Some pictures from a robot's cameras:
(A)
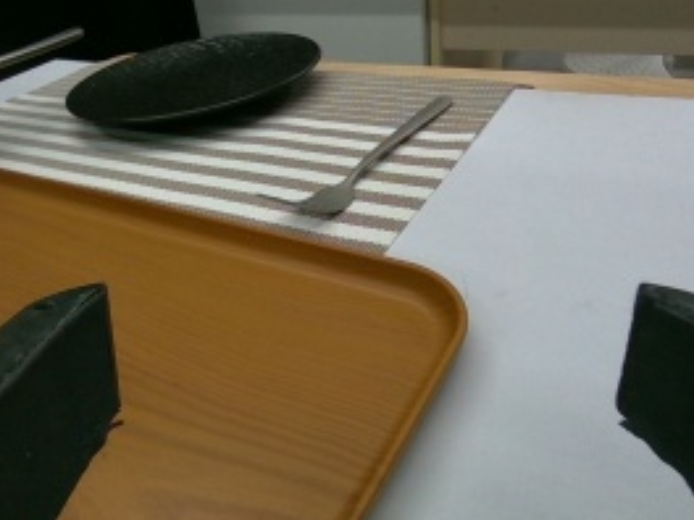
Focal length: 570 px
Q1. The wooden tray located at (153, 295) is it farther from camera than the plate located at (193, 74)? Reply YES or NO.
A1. NO

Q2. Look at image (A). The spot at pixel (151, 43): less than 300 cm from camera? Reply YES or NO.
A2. YES

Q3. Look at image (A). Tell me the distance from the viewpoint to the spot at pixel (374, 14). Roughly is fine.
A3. 149 cm

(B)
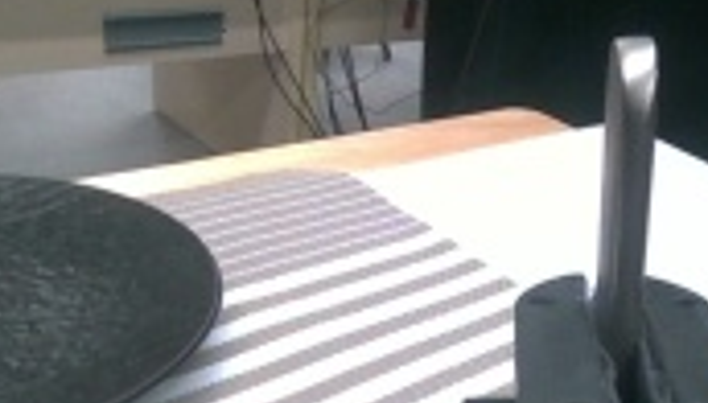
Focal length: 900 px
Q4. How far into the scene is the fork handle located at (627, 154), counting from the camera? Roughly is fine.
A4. 8 cm

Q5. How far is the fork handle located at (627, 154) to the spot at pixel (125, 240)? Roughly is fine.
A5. 37 cm

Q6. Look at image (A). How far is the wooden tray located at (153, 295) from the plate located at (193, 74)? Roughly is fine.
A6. 31 cm

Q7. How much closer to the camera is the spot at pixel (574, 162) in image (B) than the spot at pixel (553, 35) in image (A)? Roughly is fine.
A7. 73 cm

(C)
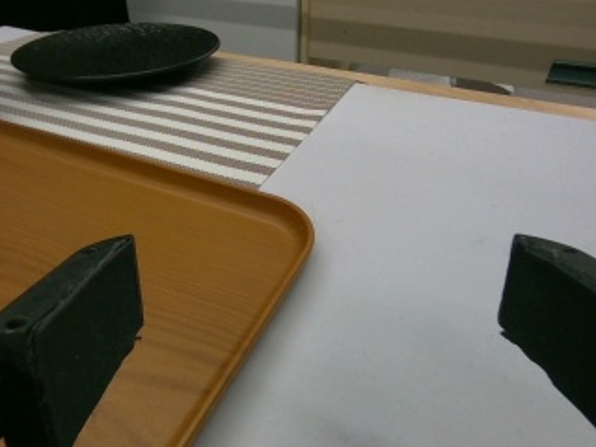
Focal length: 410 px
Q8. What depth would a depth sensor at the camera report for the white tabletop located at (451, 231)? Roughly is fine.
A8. 23 cm

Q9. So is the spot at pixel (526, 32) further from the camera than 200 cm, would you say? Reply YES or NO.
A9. NO

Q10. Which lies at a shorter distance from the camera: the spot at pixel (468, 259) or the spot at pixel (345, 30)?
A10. the spot at pixel (468, 259)

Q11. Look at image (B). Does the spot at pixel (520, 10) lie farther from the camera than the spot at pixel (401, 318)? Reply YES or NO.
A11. YES

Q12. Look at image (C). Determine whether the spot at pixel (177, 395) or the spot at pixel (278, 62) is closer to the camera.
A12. the spot at pixel (177, 395)

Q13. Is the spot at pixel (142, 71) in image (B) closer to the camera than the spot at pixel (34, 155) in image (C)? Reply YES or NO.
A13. NO

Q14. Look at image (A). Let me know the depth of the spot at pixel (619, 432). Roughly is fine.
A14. 17 cm

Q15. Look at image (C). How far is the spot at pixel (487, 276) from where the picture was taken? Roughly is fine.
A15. 20 cm

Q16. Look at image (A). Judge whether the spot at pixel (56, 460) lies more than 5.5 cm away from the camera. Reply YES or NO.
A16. YES

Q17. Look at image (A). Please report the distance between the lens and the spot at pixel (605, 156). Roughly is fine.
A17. 31 cm

